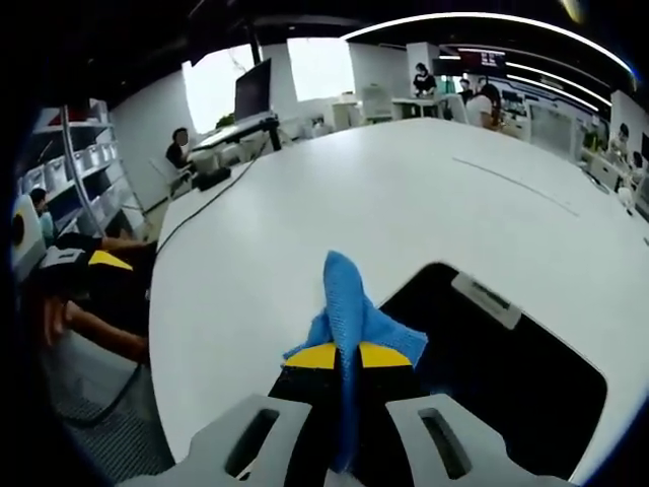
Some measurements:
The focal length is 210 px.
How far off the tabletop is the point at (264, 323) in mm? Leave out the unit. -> 0
